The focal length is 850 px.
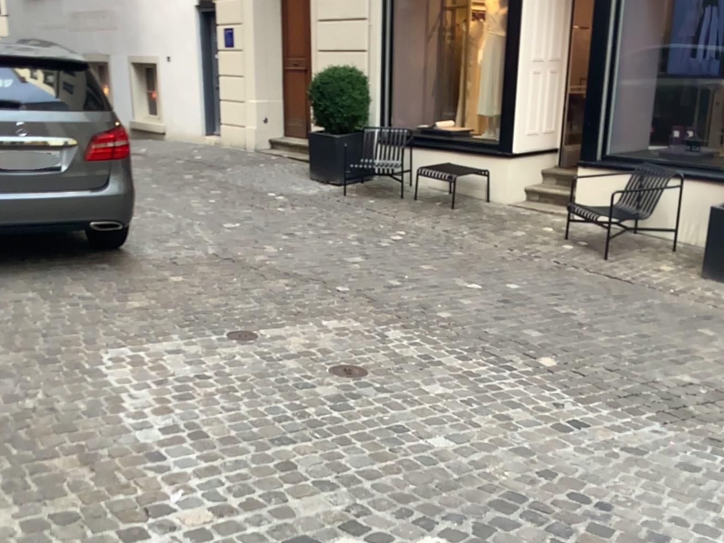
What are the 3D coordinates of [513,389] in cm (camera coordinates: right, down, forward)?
(79, 62, 446)

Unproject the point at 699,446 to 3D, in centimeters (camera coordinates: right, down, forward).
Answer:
(155, 81, 394)

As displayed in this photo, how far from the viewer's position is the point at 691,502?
3.29 metres

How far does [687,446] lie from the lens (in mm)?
3927

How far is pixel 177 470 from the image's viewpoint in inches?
123

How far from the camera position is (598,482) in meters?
3.40

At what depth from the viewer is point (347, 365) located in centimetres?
452

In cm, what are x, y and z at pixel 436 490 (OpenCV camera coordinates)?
(28, 82, 316)

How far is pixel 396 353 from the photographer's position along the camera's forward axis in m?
4.83

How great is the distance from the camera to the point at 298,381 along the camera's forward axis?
166 inches

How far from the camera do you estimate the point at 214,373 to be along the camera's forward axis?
13.8ft

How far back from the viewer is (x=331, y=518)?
2.85 meters
